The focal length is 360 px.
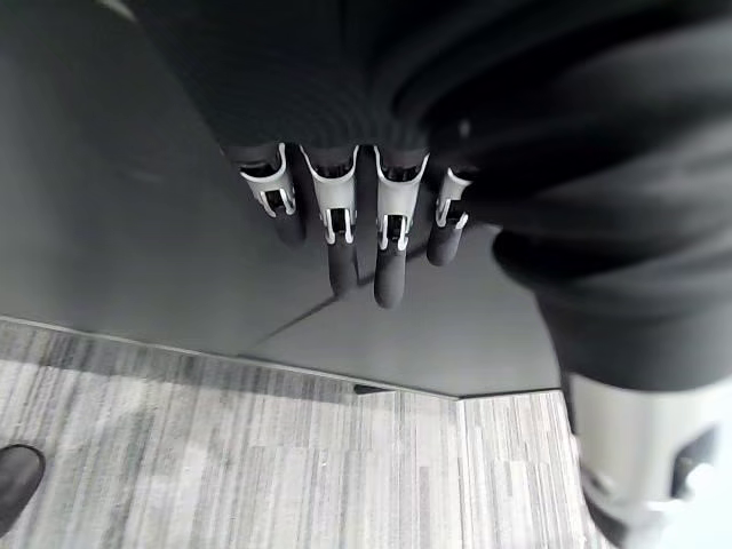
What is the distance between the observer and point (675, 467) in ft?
0.259

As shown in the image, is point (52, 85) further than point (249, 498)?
No

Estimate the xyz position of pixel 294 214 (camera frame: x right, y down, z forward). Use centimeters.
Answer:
(-3.4, -3.5, 15.2)

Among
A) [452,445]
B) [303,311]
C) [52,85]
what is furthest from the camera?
[452,445]

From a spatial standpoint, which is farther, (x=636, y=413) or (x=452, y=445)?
(x=452, y=445)

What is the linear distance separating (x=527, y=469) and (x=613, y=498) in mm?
1139

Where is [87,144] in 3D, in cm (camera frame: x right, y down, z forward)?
(-11.2, -5.9, 14.0)

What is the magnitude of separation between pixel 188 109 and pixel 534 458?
1.254m

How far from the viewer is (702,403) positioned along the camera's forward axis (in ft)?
0.221

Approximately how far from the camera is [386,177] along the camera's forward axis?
0.121 meters

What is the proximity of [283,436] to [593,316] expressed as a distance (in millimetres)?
706

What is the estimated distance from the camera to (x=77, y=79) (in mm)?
116

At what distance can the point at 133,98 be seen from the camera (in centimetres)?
12.5

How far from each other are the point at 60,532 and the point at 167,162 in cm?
60.0

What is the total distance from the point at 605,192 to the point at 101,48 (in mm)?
140

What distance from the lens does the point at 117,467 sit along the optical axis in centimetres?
52.6

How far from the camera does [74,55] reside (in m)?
0.107

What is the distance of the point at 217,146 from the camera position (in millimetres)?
138

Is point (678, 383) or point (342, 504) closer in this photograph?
point (678, 383)

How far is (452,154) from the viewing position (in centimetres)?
7.1

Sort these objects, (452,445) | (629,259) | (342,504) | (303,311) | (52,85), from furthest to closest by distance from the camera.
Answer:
(452,445) > (342,504) > (303,311) > (52,85) > (629,259)

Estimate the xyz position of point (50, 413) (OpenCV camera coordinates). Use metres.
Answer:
(-0.451, 0.165, 0.498)

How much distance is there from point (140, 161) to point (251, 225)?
0.166 feet
